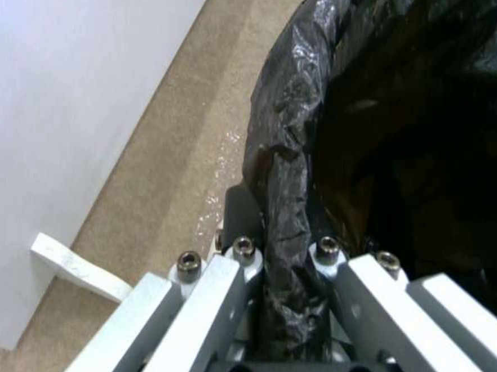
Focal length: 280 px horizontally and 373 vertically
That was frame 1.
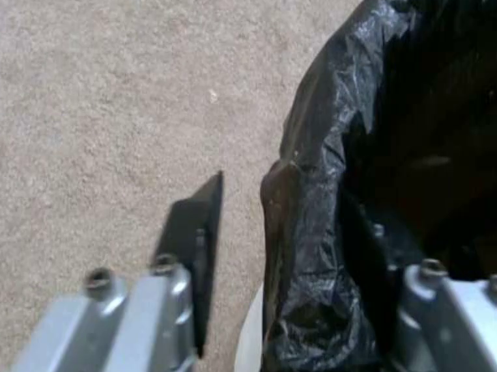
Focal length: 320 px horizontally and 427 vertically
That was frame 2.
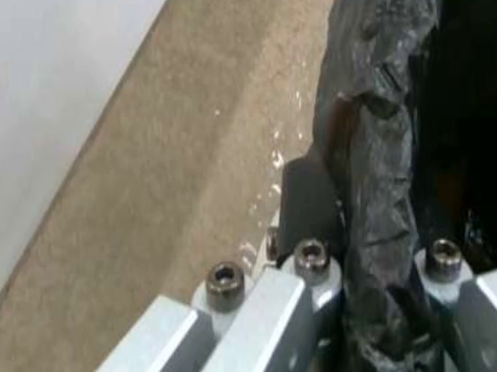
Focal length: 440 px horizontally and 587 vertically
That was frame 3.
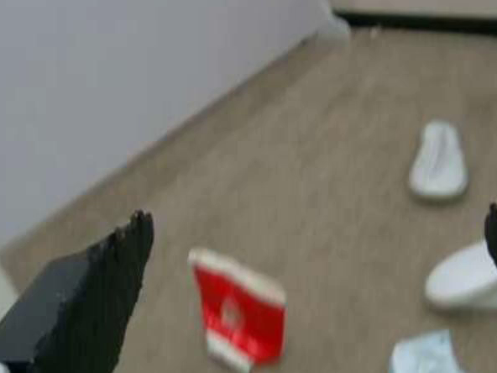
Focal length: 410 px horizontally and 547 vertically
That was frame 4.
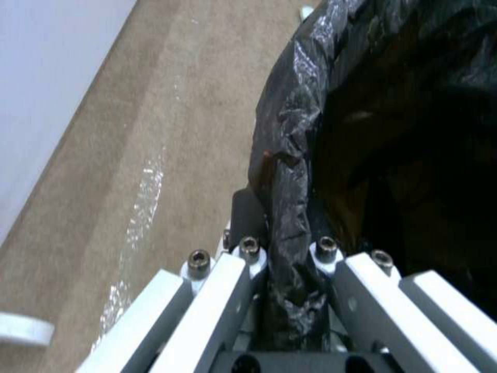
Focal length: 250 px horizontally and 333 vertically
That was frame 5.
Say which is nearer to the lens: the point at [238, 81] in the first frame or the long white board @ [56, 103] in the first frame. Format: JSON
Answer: {"estimate": "long white board @ [56, 103] in the first frame"}
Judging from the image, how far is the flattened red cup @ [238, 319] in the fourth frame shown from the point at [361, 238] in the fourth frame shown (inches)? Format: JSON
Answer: {"estimate_in": 11}
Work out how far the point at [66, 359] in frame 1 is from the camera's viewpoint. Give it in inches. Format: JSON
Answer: {"estimate_in": 18}
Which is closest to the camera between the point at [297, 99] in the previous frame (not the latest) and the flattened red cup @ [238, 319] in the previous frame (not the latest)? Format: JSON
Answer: {"estimate": "flattened red cup @ [238, 319] in the previous frame (not the latest)"}
